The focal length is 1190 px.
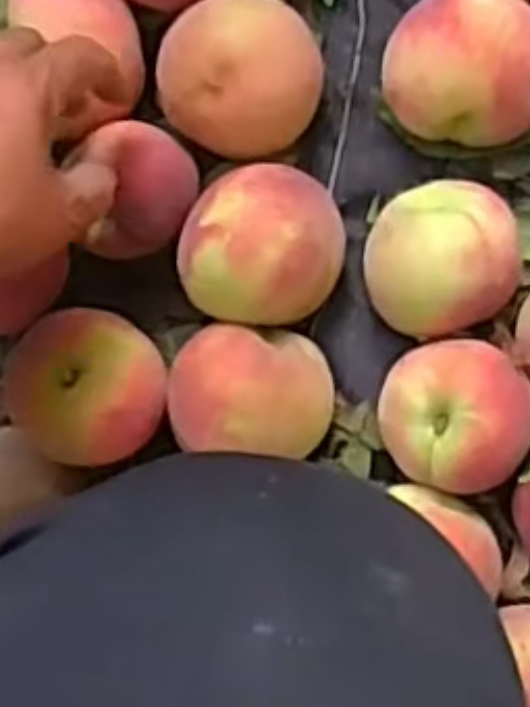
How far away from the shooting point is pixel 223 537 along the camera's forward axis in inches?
8.30

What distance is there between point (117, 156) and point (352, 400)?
0.159 meters

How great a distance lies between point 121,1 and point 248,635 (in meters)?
0.417

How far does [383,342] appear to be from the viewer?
1.860 feet

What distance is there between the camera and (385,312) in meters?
0.548

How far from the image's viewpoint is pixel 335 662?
196mm

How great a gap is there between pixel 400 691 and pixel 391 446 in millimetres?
346

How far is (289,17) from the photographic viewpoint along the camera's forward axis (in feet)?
1.767

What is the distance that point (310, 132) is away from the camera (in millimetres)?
577

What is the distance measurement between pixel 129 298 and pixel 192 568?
1.267 feet

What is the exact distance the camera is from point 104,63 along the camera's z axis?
1.582ft

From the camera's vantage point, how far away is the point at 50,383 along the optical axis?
1.778 ft

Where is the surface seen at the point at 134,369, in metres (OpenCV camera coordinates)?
(-0.060, 0.007, 0.544)

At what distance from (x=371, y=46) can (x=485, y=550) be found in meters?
0.242

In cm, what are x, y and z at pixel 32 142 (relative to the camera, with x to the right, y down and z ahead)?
(-8.5, -7.6, 43.4)

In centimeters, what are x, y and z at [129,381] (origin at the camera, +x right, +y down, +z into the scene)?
(-6.2, 1.3, 54.3)

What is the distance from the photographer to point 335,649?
0.646 ft
